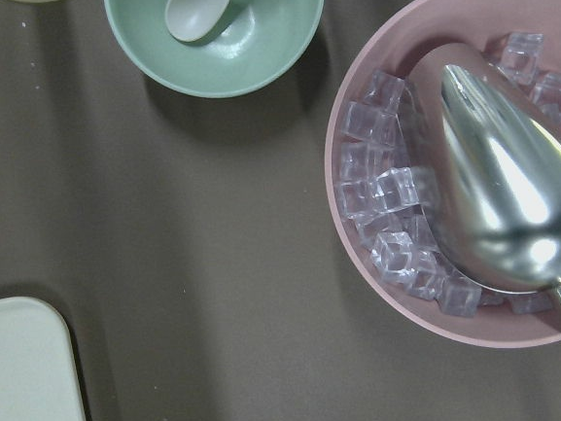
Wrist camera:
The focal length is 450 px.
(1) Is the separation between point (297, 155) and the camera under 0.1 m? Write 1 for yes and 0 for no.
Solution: 0
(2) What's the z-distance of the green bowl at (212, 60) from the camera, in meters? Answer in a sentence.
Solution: In this image, the depth of the green bowl at (212, 60) is roughly 0.321 m.
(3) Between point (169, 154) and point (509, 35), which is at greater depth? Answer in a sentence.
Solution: Of point (169, 154) and point (509, 35), the camera is farther from point (169, 154).
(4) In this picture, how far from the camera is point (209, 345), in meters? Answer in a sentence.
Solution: The depth at point (209, 345) is 0.336 m.
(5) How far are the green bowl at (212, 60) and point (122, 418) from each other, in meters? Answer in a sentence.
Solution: distance from the green bowl at (212, 60) to point (122, 418) is roughly 0.272 m
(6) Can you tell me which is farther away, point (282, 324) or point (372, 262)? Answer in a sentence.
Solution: Out of point (282, 324) and point (372, 262), the one further from the camera is point (282, 324).
